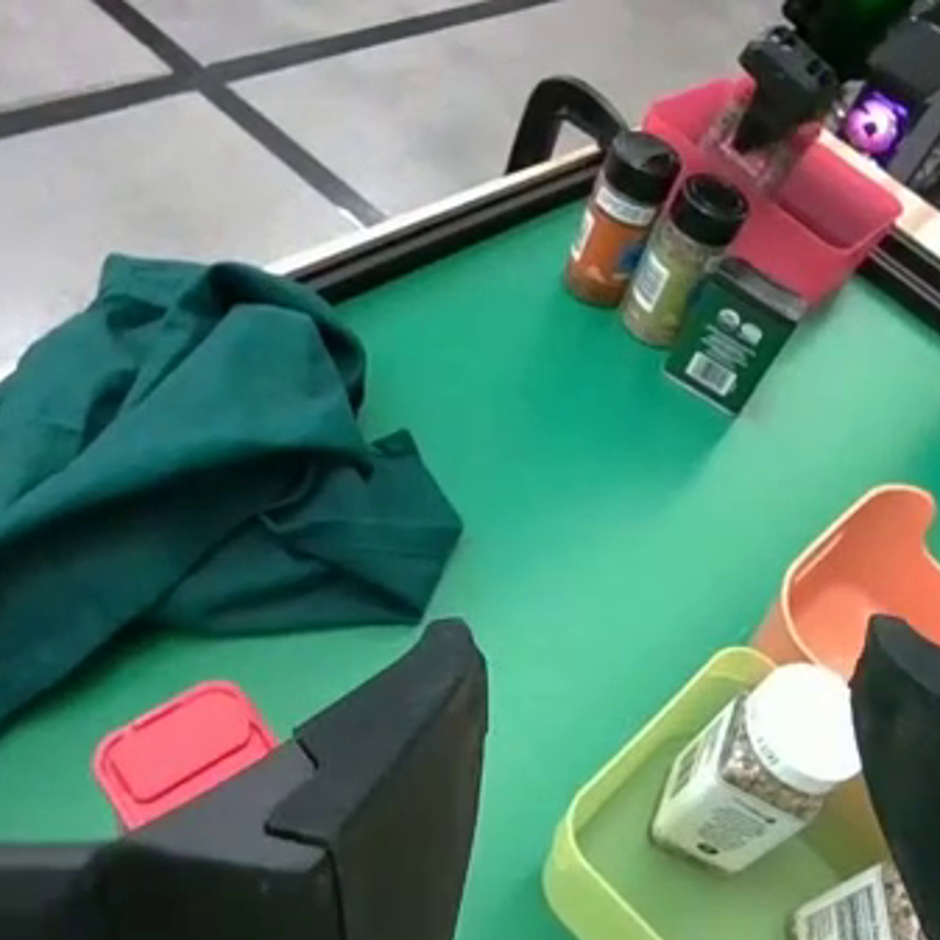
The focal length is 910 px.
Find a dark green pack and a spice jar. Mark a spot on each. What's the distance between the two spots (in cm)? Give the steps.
Dark green pack: at (746, 311), depth ≈ 54.3 cm
Spice jar: at (695, 232), depth ≈ 55.0 cm
Gap in the image plane ≈ 5.7 cm
Depth gap = 55.0 − 54.3 = 0.7 cm
Straight-line distance = √(gap in the image plane² + depth gap²) = √(5.7² + 0.7²) = 5.7 cm
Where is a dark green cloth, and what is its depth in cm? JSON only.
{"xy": [168, 492], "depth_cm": 36.7}
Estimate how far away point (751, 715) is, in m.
0.33
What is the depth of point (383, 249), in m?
0.57
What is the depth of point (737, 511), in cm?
54.3
